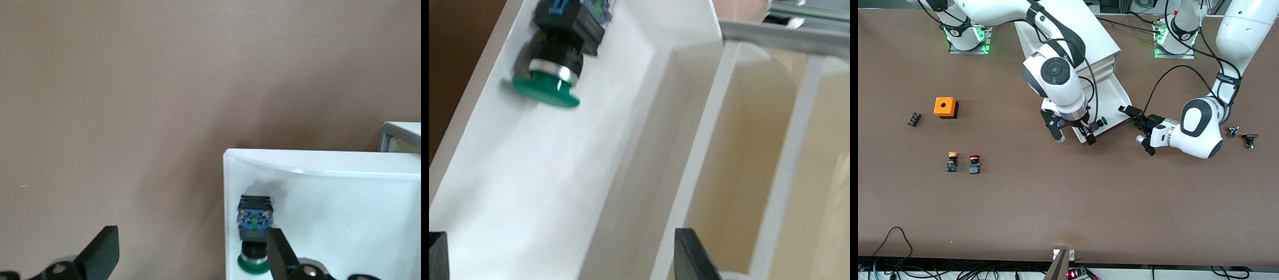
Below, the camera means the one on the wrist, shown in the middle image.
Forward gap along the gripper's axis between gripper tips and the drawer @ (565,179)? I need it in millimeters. 123 millimeters
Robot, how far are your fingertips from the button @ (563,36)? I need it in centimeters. 10.7 centimeters
